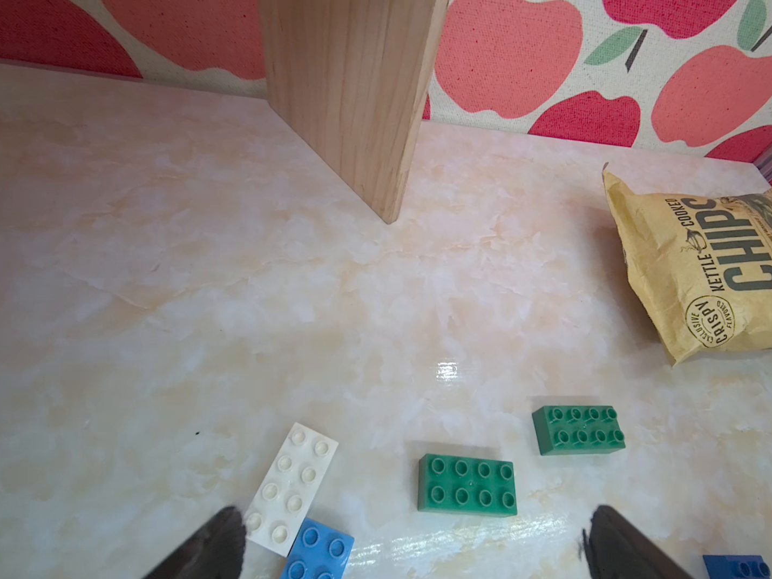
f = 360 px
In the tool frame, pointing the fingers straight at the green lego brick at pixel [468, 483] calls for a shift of 3.2 cm right and 11.4 cm down.
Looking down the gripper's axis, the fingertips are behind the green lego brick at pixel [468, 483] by 10.7 cm.
